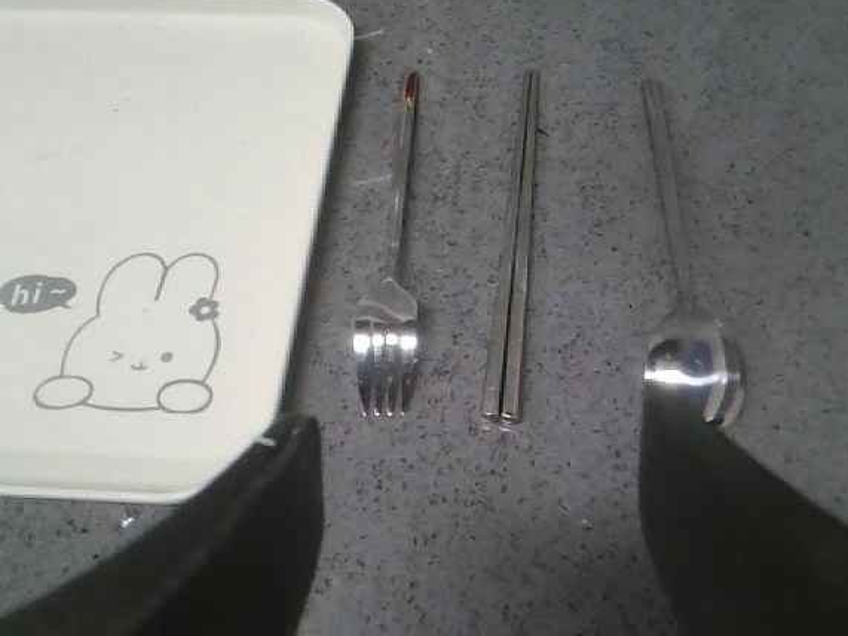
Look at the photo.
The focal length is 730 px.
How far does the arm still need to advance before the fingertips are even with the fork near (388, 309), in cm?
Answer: Approx. 16.9 cm
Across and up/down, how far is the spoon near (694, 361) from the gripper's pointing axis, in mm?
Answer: Right: 82 mm / down: 64 mm
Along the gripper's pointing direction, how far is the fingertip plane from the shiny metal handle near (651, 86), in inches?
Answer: Approx. 10.8 in
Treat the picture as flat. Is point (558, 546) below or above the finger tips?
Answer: Below
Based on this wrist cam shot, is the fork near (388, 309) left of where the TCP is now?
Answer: Yes
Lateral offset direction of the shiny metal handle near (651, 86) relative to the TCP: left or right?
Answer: Right
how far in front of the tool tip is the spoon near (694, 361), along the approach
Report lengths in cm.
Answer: Approx. 15.3 cm
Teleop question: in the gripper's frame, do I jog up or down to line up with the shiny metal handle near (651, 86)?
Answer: Up
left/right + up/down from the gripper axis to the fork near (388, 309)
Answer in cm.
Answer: Left: 3.7 cm / down: 5.0 cm
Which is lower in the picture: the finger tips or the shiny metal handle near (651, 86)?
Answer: The finger tips
